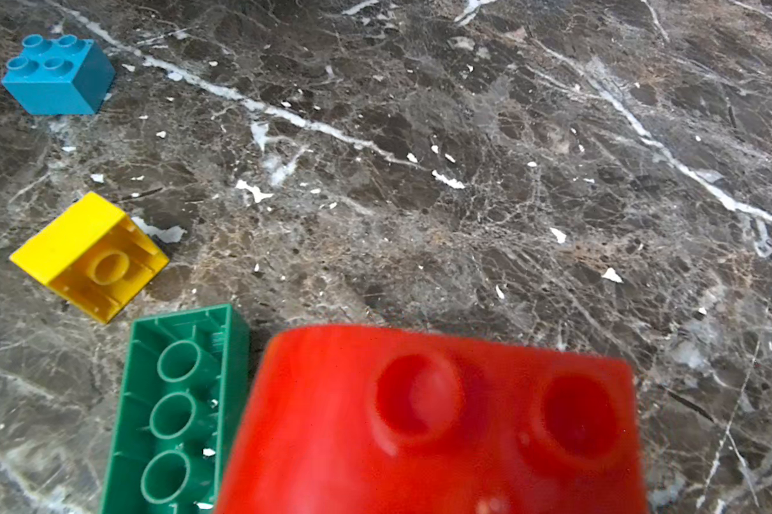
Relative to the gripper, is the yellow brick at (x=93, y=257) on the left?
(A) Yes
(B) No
(A) Yes
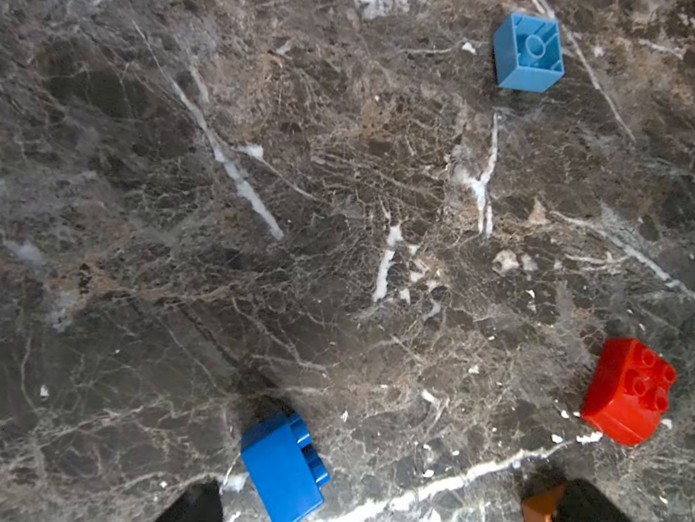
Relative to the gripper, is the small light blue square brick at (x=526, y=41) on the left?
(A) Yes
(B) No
(B) No
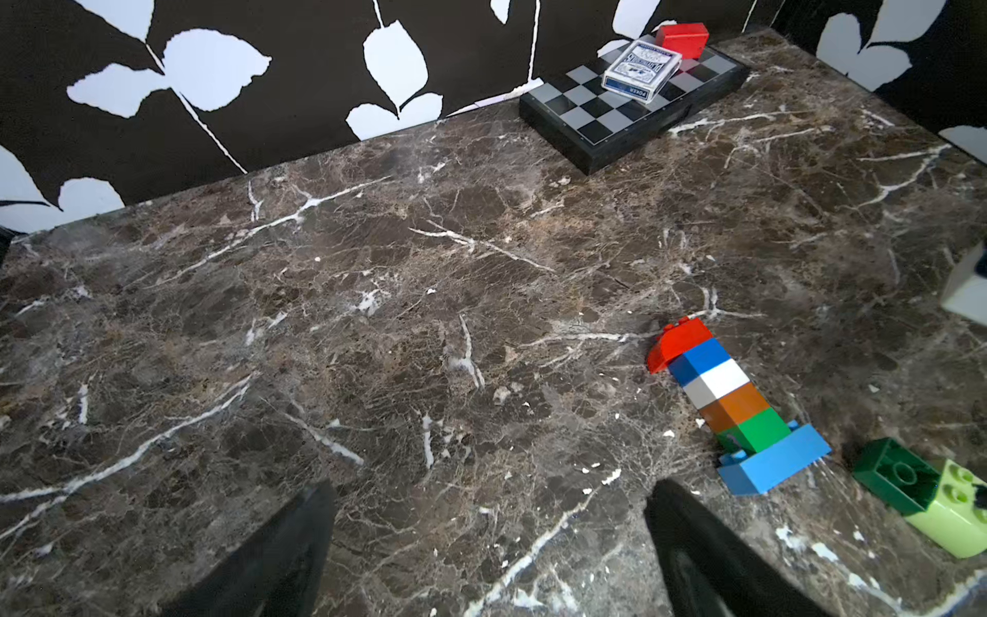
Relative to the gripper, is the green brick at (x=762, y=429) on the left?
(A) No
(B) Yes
(A) No
